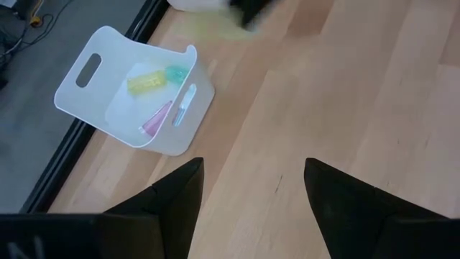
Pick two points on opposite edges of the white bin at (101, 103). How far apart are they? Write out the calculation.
Real span ≈ 20.4 cm
Edge pixels: (80, 54), (203, 117)
Span in the image = √((203 − 80)² + (117 − 54)²) = 138 px
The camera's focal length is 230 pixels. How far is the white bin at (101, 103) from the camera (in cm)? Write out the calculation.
Distance = focal length × real span ÷ span in the image = 230 × 20.4 ÷ 138 = 34.0 cm
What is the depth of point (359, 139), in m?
0.266
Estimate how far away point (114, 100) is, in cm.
38.1
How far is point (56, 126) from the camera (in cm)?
158.2
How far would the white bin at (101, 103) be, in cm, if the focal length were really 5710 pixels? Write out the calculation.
Distance = focal length × real span ÷ span in the image = 5710 × 20.4 ÷ 138 = 844.1 cm
